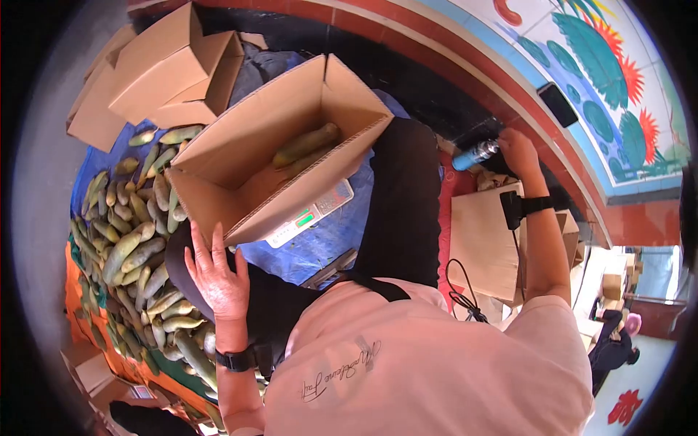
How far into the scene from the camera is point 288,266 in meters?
0.72

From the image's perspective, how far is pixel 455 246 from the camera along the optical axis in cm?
79.4

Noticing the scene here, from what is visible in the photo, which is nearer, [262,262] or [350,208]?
[262,262]

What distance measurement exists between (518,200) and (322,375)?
1.332 feet

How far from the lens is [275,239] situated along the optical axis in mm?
689

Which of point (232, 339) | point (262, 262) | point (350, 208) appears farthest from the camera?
point (350, 208)

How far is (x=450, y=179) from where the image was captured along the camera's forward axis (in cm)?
85.0

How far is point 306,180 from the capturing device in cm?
32.9

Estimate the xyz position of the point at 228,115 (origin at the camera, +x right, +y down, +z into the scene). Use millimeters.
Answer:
(-217, -175, 312)

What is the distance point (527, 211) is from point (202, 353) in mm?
962

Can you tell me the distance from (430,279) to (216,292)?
401 millimetres

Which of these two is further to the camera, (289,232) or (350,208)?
(350,208)

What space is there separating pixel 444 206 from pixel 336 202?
1.423ft

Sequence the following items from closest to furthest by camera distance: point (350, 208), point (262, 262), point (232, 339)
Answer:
point (232, 339) < point (262, 262) < point (350, 208)

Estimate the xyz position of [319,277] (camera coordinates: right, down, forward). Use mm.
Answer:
(-121, 205, 732)

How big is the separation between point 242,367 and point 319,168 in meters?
0.35

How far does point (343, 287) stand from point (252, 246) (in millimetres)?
456

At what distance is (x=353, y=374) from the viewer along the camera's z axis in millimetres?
202

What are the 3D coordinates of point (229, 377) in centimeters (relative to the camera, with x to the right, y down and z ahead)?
(-20.2, 25.9, 25.0)

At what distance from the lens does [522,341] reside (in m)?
0.16

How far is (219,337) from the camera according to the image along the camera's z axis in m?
0.27

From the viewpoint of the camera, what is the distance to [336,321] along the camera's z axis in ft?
0.98
